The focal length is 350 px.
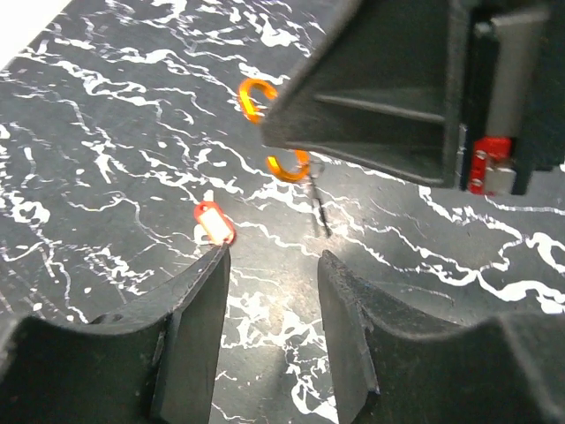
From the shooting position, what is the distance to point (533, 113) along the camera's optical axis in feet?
0.24

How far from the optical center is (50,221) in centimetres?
33.8

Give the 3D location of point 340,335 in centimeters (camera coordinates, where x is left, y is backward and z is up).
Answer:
(-1.9, -10.0, -3.5)

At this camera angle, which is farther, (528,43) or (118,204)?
(118,204)

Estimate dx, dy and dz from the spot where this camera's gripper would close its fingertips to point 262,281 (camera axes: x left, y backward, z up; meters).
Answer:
(0.009, -0.141, -0.037)

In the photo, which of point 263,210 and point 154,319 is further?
point 263,210

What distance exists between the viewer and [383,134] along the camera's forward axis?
117 mm

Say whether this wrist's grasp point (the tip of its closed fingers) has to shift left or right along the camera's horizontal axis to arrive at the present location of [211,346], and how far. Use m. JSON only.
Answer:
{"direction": "left", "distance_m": 0.020}

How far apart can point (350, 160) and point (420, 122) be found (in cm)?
3.0

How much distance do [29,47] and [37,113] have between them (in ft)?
0.36

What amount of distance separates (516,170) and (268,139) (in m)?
0.09

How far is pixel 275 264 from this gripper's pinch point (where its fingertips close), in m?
0.15

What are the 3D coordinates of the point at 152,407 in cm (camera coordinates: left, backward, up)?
(2.5, -6.8, -3.9)

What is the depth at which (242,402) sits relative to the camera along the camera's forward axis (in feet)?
0.85

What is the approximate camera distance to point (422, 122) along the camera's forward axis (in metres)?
0.10

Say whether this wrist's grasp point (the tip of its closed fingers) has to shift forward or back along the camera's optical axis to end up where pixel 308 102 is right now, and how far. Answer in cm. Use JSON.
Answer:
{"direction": "back", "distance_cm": 2.4}

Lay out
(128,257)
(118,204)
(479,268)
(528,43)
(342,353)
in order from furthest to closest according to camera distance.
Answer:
(118,204), (128,257), (479,268), (342,353), (528,43)

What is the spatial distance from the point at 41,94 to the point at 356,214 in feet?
1.26

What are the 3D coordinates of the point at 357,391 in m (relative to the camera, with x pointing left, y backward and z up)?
(-0.019, -0.079, -0.041)

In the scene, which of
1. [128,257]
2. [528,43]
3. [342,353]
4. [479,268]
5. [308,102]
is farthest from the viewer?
[128,257]

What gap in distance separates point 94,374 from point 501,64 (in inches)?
3.81

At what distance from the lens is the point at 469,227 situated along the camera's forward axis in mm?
283

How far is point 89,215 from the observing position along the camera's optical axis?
334 millimetres

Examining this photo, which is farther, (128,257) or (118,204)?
(118,204)

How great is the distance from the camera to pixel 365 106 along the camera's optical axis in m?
0.11

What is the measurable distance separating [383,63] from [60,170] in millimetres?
364

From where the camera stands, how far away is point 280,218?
308 mm
